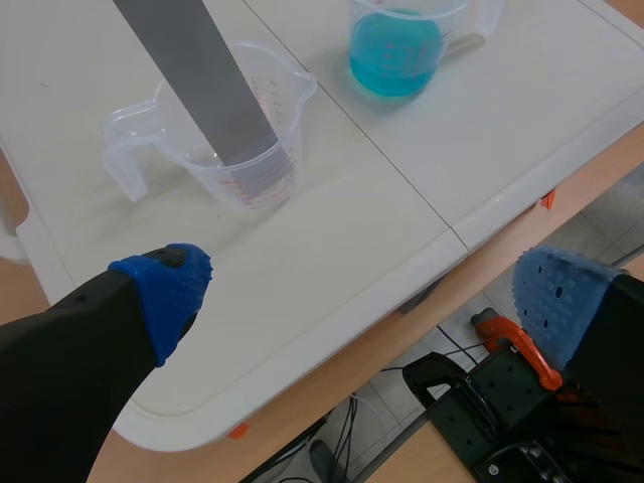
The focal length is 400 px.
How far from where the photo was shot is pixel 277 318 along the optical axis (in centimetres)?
27.7

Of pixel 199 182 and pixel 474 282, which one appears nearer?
pixel 199 182

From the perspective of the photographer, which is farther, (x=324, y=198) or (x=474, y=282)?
(x=474, y=282)

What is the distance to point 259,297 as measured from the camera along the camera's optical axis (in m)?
0.282

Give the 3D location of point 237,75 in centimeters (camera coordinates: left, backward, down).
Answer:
(5.6, -25.6, -11.2)

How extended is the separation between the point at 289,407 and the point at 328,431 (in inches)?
26.96

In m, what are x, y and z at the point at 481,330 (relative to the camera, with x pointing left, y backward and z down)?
(-0.207, -0.521, 0.108)

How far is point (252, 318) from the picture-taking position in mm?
277

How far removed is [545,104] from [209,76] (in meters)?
0.274

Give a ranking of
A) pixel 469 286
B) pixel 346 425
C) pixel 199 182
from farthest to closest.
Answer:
pixel 346 425 > pixel 469 286 > pixel 199 182

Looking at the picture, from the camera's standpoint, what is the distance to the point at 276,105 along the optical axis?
33.5cm

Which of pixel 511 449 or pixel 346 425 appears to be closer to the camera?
pixel 511 449

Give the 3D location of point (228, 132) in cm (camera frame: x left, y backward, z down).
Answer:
(6.8, -27.9, -8.2)

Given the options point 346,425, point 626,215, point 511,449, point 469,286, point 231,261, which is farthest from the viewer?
point 626,215

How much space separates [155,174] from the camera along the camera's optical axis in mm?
315

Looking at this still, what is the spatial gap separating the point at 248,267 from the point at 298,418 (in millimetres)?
253

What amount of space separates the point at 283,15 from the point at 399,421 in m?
1.021

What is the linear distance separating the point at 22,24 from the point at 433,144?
15.59 inches

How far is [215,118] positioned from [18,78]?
22.3 centimetres

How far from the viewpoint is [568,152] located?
317 mm

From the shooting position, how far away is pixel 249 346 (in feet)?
0.887

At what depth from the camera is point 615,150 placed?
57.3cm

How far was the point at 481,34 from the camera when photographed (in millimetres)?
360
